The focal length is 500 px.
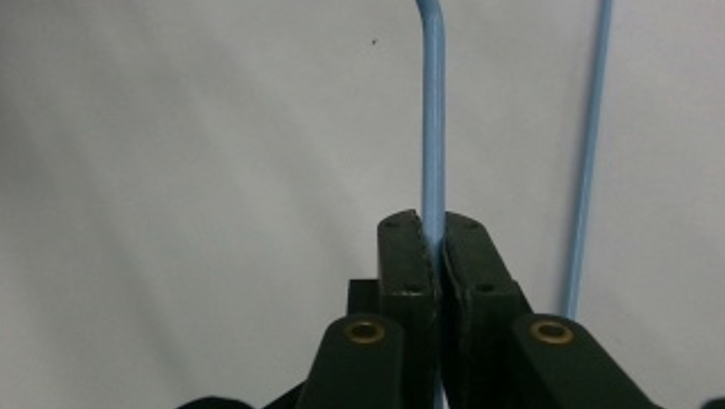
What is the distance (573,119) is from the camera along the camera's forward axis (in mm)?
181

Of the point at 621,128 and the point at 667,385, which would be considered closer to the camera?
the point at 667,385

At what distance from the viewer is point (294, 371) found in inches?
5.91

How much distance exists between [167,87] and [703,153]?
0.201 m

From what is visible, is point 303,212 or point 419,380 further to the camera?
point 303,212

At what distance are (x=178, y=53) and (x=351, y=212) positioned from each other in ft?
0.321

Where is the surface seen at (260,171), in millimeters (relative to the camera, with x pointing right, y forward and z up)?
(-36, 178, 12)

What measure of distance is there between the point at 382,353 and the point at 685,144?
0.163 m

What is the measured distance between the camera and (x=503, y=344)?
76 millimetres

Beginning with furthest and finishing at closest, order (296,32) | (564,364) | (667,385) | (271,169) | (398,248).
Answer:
1. (296,32)
2. (271,169)
3. (667,385)
4. (398,248)
5. (564,364)

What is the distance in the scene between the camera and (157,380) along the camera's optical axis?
0.495ft

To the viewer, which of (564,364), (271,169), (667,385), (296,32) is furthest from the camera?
(296,32)

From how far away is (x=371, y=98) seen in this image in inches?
7.42

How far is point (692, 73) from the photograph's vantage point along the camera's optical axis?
187 mm

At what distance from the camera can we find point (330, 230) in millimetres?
168

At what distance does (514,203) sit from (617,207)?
1.39 inches

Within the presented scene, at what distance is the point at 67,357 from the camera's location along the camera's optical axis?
0.509 ft

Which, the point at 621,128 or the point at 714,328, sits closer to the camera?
the point at 714,328

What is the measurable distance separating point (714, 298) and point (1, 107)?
26.3cm

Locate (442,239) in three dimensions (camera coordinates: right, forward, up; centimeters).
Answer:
(1.6, 9.9, -0.7)

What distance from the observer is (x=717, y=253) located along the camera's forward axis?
158 millimetres

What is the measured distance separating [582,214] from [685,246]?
35mm

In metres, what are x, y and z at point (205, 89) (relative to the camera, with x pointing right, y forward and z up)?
(-0.060, 0.193, 0.044)
